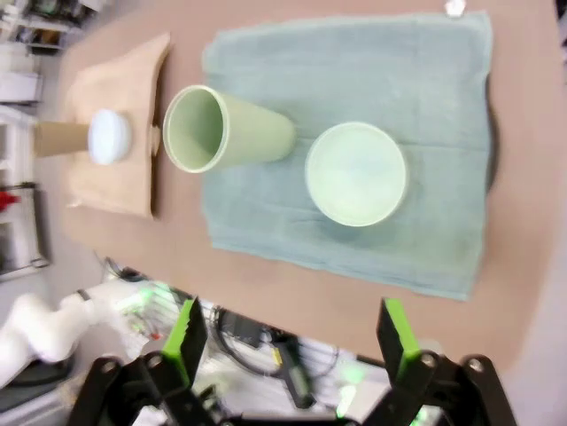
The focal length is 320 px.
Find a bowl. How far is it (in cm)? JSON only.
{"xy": [355, 164], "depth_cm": 34.8}
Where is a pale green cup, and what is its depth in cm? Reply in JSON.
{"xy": [213, 130], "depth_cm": 36.7}
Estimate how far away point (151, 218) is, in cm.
58.8
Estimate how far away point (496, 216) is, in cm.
32.4
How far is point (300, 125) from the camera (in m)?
0.42
